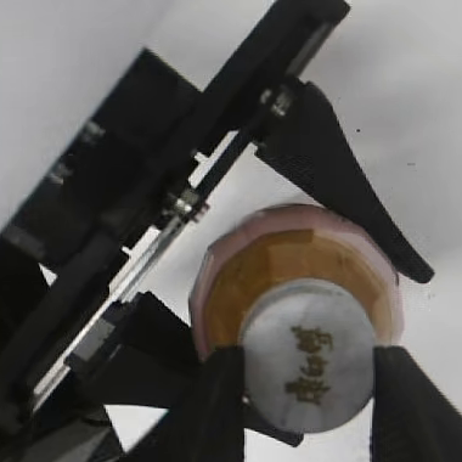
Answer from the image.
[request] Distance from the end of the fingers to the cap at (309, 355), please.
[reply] 9 mm.
